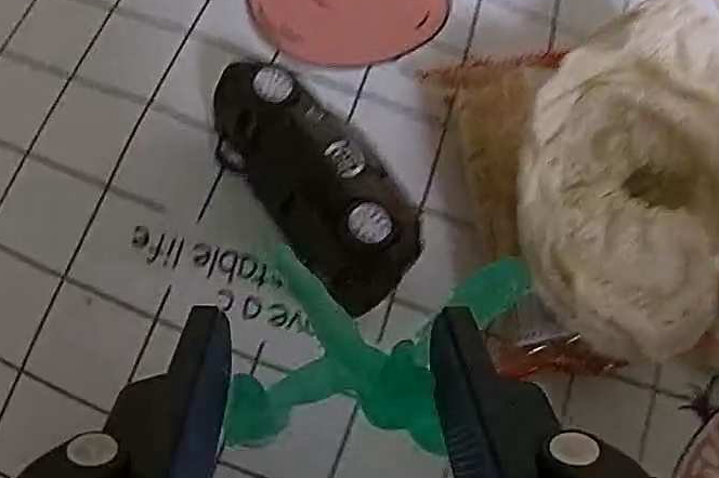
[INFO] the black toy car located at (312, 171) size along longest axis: 7.2 cm
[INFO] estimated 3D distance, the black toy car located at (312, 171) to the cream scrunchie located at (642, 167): 8.8 cm
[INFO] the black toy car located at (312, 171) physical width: 3.3 cm
